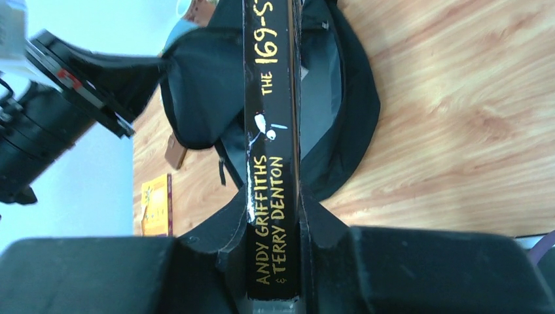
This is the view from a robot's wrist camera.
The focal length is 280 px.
Q1. Camera distance of the bag at [354, 111], in centimeters?
A1. 35.4

Q2. How far does pixel [347, 53] sit from pixel [360, 168], in centimeters?
A2. 15.5

Q3. Is pixel [195, 243] nearer the camera than pixel [86, 233], or is it the reverse?
A3. pixel [195, 243]

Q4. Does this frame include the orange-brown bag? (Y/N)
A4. N

